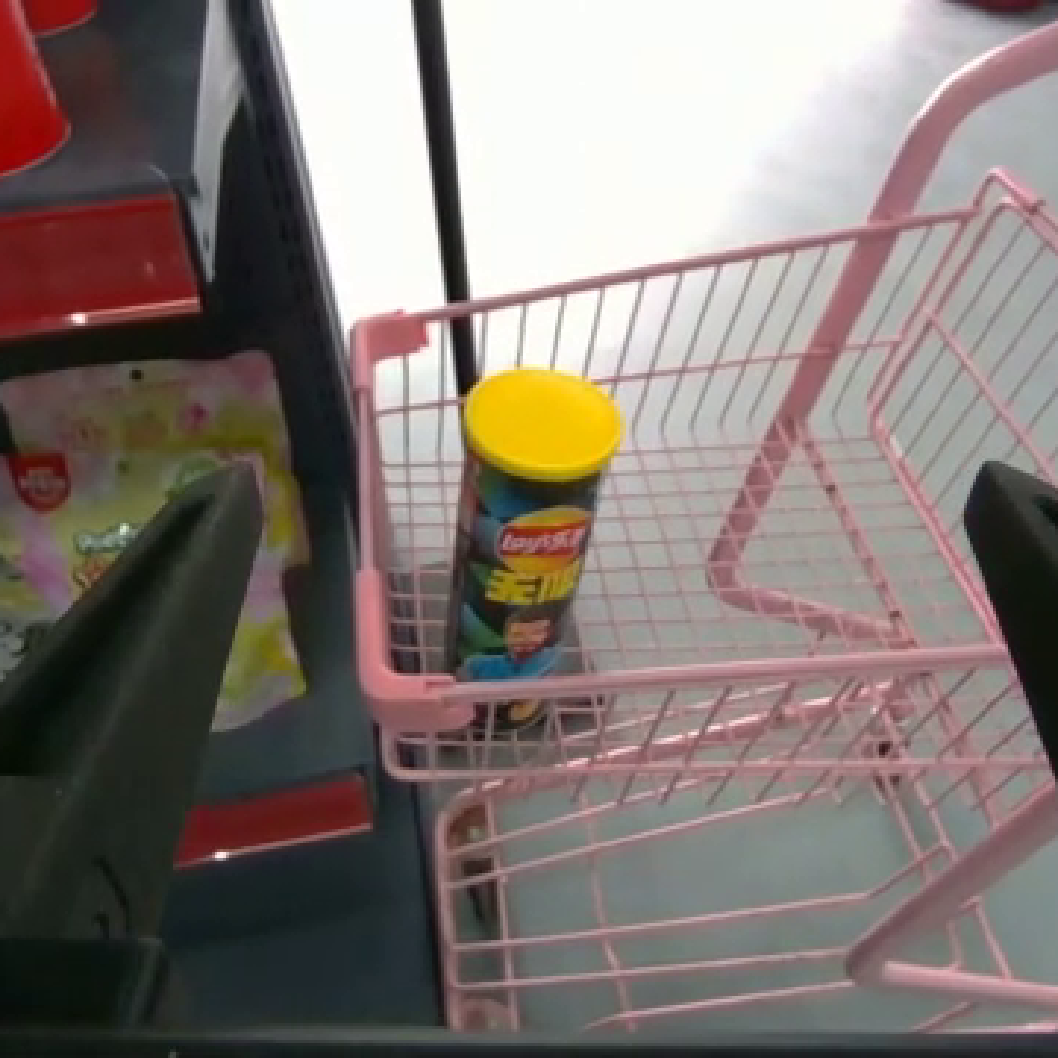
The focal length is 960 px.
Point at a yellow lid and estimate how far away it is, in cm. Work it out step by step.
Position in the image: (542, 415)
Endpoints: (465, 426), (621, 426)
Size in pixels = 621 - 465 = 156 px
Physical size ≈ 6.6 cm
Depth = focal length * physical size / size in pixels = 960 * 6.6 / 156 = 40.6 cm
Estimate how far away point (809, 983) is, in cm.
99.0
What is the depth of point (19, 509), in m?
0.583
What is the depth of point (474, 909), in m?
1.014
